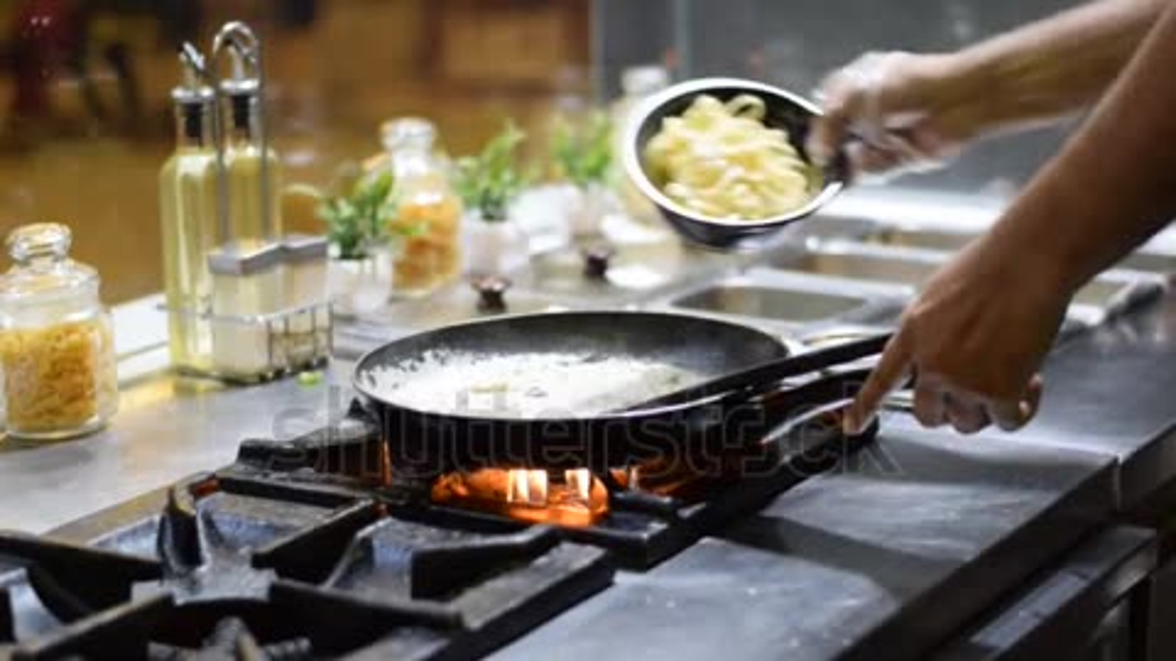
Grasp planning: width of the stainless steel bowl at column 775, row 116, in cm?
17.3
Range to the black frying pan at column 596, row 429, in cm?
190.3
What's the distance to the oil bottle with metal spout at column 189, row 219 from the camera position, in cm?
228.7
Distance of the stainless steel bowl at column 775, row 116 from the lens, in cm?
229.5
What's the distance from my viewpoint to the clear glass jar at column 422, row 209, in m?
2.478
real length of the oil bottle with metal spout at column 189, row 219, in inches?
10.0
